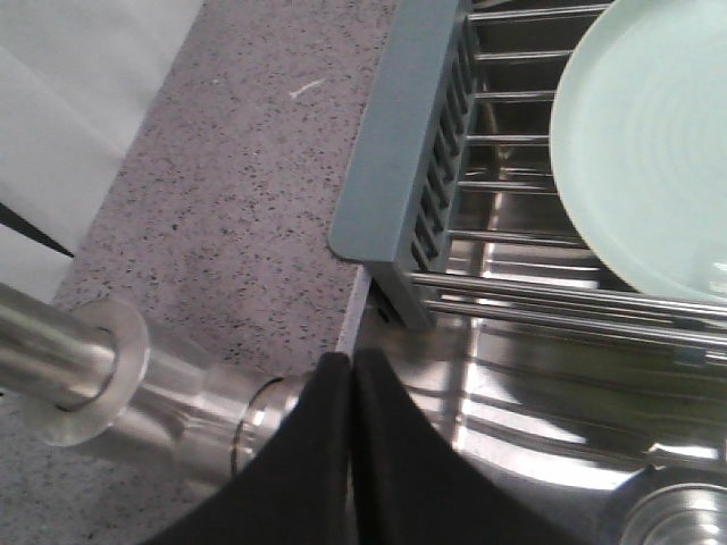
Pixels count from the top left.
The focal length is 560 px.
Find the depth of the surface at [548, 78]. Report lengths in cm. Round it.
36 centimetres.
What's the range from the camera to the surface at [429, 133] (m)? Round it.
0.30 metres.
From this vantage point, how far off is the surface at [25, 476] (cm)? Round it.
27 centimetres.
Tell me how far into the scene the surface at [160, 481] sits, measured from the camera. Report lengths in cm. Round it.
24 centimetres.
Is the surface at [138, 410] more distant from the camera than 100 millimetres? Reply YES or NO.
YES.
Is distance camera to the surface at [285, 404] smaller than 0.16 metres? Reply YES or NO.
NO.
